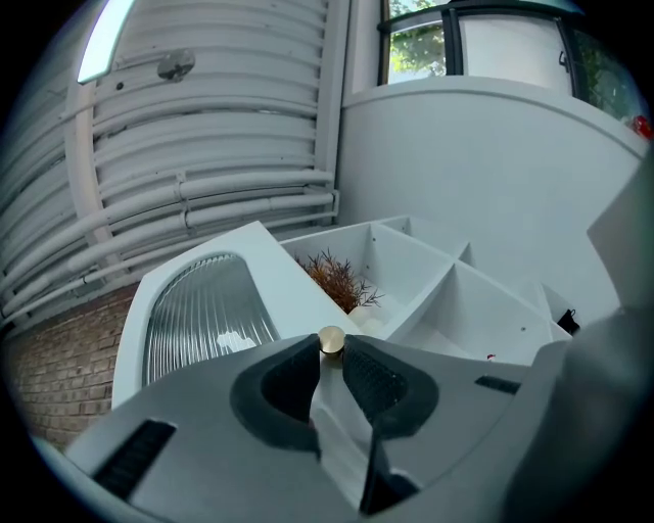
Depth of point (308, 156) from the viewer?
The depth is 125.8 centimetres.

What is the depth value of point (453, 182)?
I'd estimate 61.7 centimetres.

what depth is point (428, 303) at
The camera is 39.5 centimetres from point (428, 303).

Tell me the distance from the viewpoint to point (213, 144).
Roughly 78.4 centimetres from the viewpoint.

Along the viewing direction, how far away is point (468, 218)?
Roughly 60.6 centimetres.

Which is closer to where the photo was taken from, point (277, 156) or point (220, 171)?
Point (220, 171) is nearer the lens.

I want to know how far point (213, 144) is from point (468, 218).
~163.8 centimetres

